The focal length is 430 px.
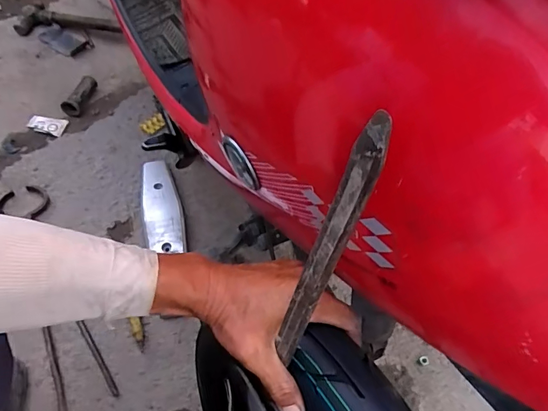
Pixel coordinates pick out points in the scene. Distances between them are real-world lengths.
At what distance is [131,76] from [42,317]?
94.4 cm

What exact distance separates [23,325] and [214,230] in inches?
22.28

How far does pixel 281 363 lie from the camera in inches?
13.16

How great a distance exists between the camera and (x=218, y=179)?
0.95 metres

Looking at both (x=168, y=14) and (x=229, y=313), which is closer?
(x=229, y=313)

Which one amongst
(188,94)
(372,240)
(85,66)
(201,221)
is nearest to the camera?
(372,240)

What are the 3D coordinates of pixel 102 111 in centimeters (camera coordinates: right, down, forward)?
(-41.1, -22.6, 102.8)

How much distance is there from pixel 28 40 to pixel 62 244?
1.10 meters

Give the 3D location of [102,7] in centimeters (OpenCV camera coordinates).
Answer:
(-50.3, -58.0, 125.5)

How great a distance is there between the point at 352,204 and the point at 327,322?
0.16 m

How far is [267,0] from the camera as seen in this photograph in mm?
408

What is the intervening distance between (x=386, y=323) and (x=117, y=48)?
1087mm

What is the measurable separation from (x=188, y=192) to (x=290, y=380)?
2.086 ft

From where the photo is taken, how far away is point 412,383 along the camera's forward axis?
2.409 ft

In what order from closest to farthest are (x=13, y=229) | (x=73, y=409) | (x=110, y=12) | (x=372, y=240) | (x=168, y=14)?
(x=372, y=240)
(x=13, y=229)
(x=73, y=409)
(x=168, y=14)
(x=110, y=12)

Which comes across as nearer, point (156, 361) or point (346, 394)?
point (346, 394)

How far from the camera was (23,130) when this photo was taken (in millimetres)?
976

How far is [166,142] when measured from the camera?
2.279ft

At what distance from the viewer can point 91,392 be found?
671mm

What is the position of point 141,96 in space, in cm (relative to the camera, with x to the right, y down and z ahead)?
(-33.4, -27.7, 108.5)

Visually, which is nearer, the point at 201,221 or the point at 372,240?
the point at 372,240

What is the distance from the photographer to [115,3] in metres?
0.79

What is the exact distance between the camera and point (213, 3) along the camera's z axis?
48.6 centimetres
